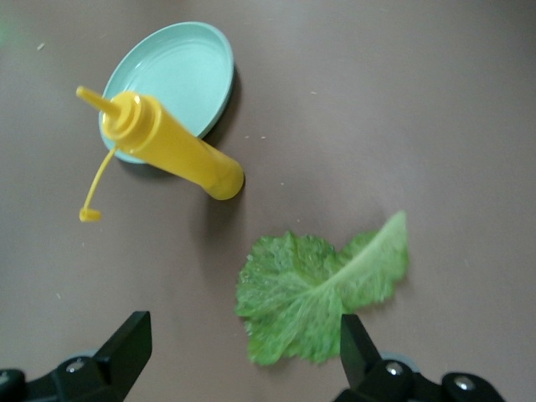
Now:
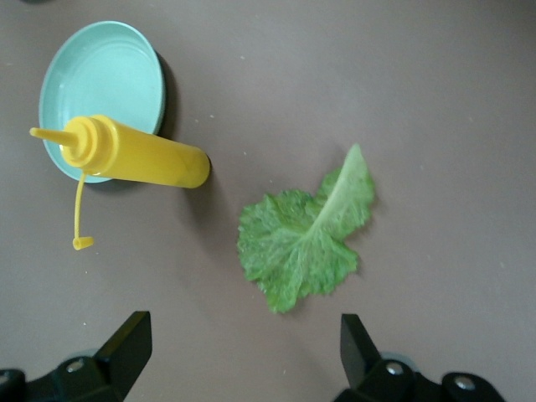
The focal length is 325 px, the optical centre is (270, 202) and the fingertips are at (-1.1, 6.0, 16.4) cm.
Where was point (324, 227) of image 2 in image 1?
[338, 288]
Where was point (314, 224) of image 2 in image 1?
[328, 280]
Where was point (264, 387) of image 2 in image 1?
out of view
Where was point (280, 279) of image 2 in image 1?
[271, 327]
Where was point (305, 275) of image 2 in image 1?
[299, 333]
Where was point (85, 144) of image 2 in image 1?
[124, 119]
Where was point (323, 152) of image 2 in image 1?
[363, 210]
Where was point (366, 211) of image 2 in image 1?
[390, 287]
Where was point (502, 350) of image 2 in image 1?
out of view
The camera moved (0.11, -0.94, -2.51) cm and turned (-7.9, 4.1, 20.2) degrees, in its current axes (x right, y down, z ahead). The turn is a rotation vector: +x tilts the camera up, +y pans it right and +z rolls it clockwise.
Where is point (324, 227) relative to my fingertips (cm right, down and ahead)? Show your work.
Same point in image 1: (338, 288)
Lens distortion: small
With the camera's turn undone = (338, 288) rotated by (7.9, -4.1, -20.2) degrees = (330, 218)
Shift in y = 218 - 227 = -9 px, too small to triangulate
Estimated depth ~ 29.7 cm
Right of the camera = (x - centre x) * depth / focal length = (324 - 270) * 29.7 / 325 = 4.9 cm
Down from the camera = (y - centre y) * depth / focal length = (227 - 202) * 29.7 / 325 = 2.3 cm
From the fingertips = (right, down, depth) - fingertips = (4.9, 2.3, 29.7) - (-1.1, 6.0, 16.4) = (6.0, -3.7, 13.3) cm
Would the fingertips close on that exact spot? no
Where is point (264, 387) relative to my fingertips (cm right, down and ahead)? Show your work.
Same point in image 1: out of view, so can't triangulate
Estimated depth ~ 33.4 cm
Right of the camera ~ -0.6 cm
Down from the camera ~ 19.2 cm
From the fingertips = (right, down, depth) - fingertips = (-0.6, 19.2, 33.4) - (-1.1, 6.0, 16.4) = (0.5, 13.2, 17.0) cm
Would the fingertips close on that exact spot? no
